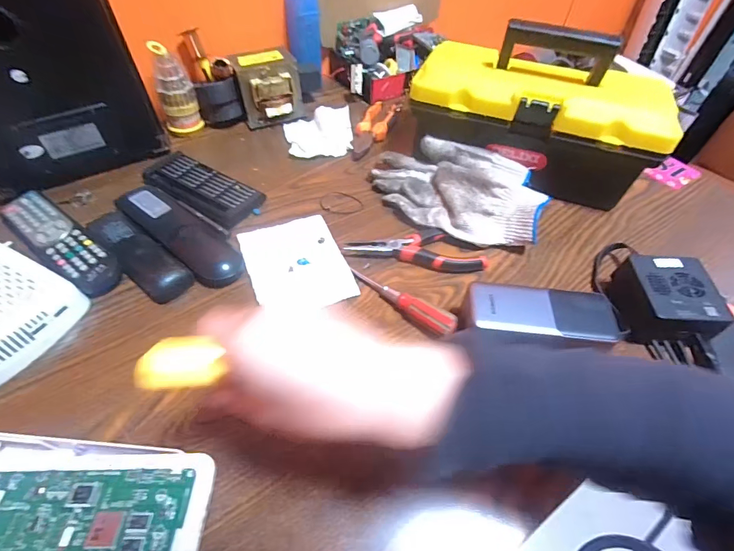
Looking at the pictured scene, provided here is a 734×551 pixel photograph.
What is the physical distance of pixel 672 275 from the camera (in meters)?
0.374

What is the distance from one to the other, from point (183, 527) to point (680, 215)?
628 mm

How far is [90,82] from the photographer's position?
41.3 centimetres

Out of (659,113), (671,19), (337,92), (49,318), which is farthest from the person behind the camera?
(671,19)

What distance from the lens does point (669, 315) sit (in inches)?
13.74

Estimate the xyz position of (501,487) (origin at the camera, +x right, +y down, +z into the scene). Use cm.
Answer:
(10.6, 16.8, 30.3)

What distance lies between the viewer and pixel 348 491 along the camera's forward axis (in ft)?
0.966

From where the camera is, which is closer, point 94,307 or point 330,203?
point 94,307

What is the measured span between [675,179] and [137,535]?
71.2cm

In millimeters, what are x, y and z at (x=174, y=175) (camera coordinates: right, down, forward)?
(-241, -125, 480)

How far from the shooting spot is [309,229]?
1.484ft

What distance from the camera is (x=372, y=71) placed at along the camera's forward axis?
0.600 metres

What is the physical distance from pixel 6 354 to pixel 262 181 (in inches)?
12.32

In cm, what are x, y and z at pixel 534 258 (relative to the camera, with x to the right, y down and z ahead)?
(19.4, -1.9, 44.4)

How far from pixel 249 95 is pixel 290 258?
0.272 meters

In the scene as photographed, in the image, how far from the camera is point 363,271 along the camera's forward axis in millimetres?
416

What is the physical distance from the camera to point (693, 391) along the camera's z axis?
0.190m

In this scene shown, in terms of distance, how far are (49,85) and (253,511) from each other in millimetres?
456

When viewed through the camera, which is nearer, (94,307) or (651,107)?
(94,307)

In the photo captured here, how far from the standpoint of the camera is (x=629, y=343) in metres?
0.377

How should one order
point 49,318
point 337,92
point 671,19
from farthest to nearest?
1. point 671,19
2. point 337,92
3. point 49,318

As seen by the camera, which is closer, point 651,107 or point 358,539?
point 358,539

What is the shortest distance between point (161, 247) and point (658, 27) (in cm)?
135.3
